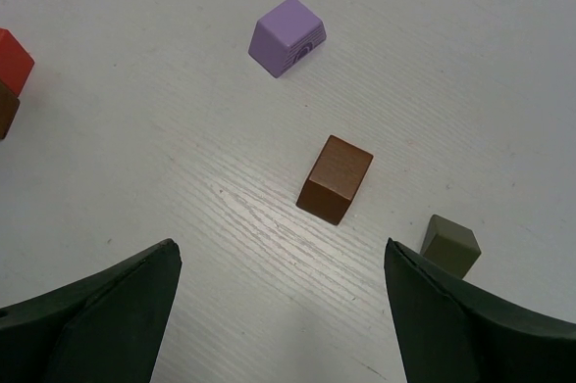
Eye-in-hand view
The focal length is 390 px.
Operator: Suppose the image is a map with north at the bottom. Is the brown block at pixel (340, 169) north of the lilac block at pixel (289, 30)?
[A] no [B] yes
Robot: B
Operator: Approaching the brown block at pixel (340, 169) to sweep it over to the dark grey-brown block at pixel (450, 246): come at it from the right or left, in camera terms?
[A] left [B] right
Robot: A
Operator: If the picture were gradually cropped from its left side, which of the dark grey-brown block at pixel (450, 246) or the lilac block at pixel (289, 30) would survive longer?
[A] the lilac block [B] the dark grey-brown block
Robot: B
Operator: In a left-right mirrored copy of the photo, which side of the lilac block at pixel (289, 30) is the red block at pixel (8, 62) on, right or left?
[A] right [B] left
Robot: A
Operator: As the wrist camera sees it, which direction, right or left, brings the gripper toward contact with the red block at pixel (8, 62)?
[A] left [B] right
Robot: A
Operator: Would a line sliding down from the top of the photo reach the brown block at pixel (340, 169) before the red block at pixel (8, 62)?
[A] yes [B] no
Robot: B
